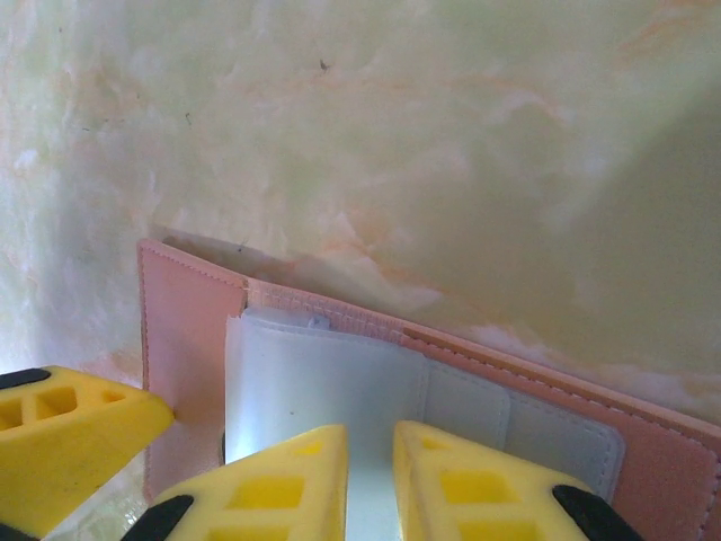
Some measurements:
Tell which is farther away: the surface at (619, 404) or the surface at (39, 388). The surface at (39, 388) is further.
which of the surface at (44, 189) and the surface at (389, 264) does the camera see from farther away The surface at (44, 189) is further.
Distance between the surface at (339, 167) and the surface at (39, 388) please Straight line: 11.4 centimeters.
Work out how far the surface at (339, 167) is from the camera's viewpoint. Looks like 9.9 centimeters.
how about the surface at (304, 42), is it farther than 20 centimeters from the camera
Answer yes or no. no
